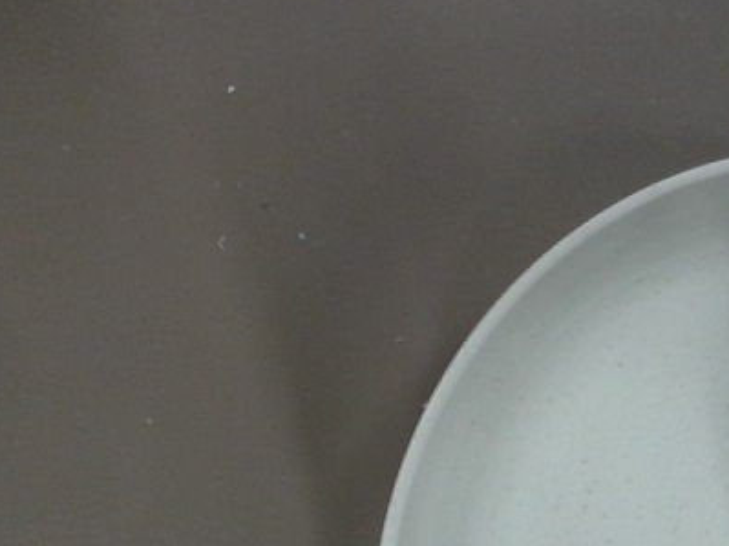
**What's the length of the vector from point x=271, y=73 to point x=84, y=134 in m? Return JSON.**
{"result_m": 0.042}

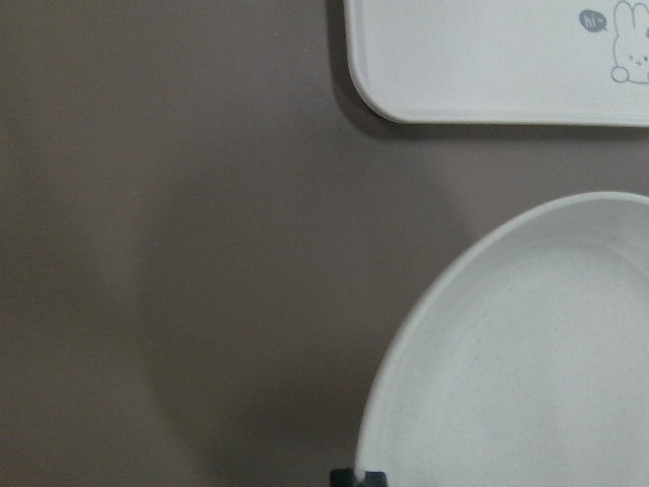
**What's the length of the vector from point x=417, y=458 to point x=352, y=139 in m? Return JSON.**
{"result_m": 0.167}

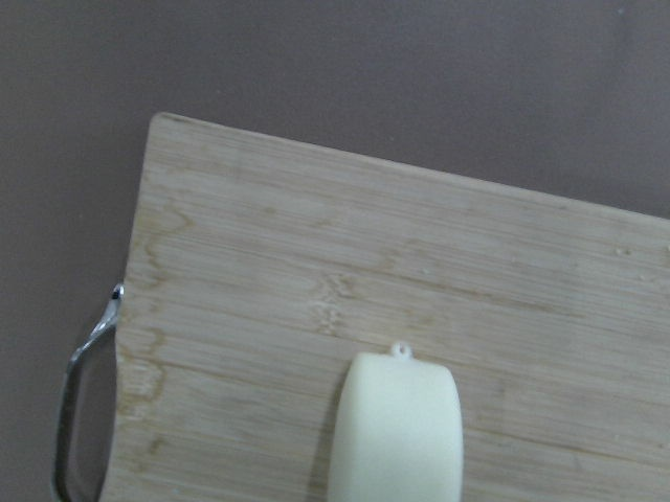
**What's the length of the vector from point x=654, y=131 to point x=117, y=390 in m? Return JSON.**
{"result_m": 0.218}

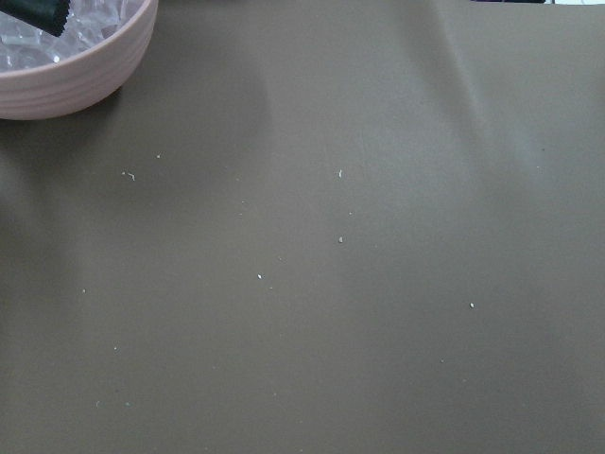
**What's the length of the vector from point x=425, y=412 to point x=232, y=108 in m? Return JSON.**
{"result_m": 0.280}

